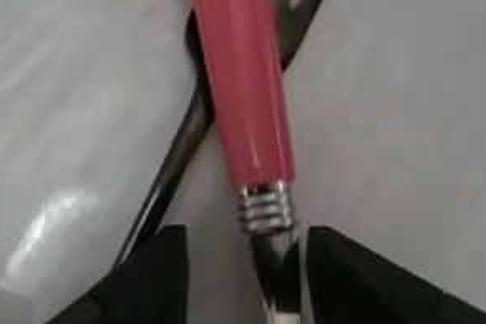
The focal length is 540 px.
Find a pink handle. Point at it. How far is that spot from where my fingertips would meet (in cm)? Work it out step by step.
Where the fingertips would meet: pixel (245, 249), depth ~ 11.0 cm
Pink handle: pixel (244, 118), depth ~ 11.1 cm
Ahead = object depth - fingertip depth = 11.1 - 11.0 = 0.1 cm
Right of the fingertips ~ 0.0 cm
Down from the fingertips ~ -2.7 cm
Straight-line distance = sqrt(ahead**2 + right**2 + down**2) = sqrt(0.1**2 + 0.0**2 + (-2.7)**2) = 2.7 cm
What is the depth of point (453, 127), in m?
0.127
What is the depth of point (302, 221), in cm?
12.1
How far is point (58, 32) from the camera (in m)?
0.129
